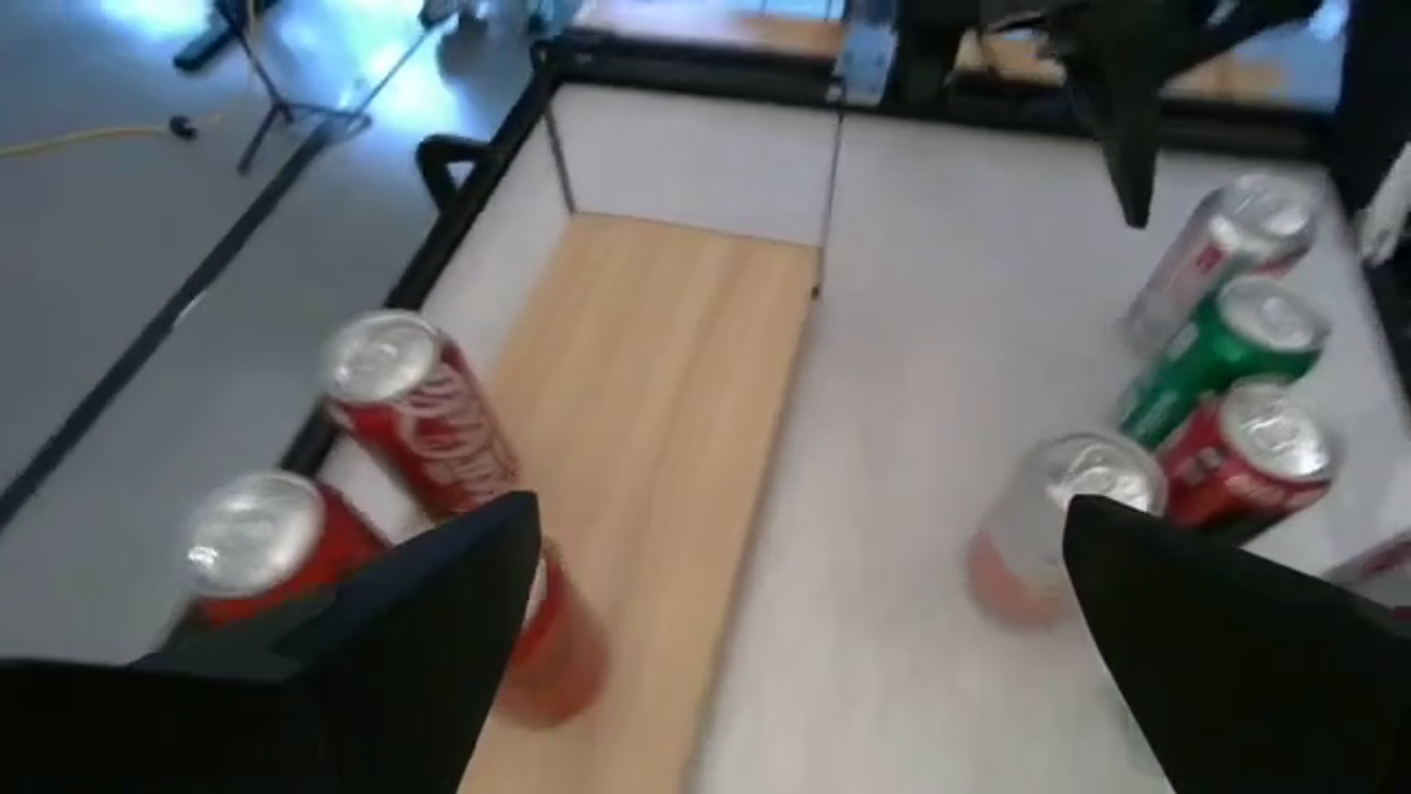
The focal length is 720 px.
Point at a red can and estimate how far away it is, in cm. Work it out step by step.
Location: (1246, 459)
Edge pixels: (1212, 400), (1273, 522)
Span in pixels = sqrt((1273 - 1212)^2 + (522 - 400)^2) = 136 px
True span ≈ 6.4 cm
Depth = focal length * true span / span in pixels = 720 * 6.4 / 136 = 33.9 cm
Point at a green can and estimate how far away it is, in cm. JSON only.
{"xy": [1257, 331], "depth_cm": 37.3}
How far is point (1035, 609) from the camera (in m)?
0.385
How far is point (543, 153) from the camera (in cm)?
67.8
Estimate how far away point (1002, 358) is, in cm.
52.6
